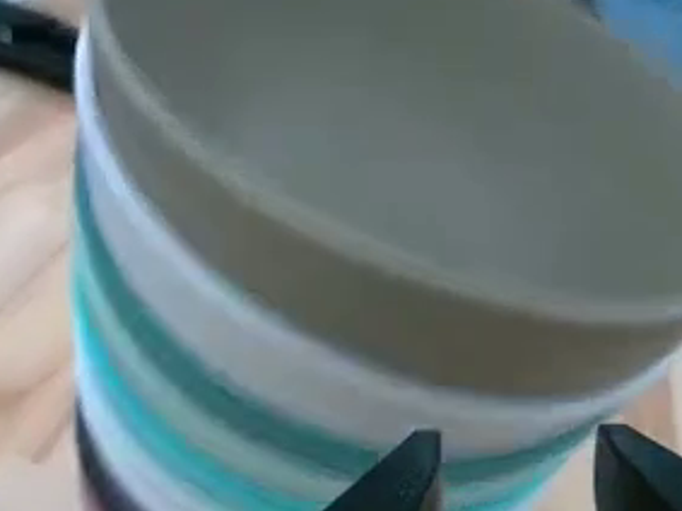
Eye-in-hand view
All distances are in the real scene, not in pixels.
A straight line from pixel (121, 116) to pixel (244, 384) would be 51 millimeters long.
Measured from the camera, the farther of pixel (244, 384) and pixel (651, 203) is pixel (651, 203).
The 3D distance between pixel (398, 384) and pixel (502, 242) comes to 103 millimeters.
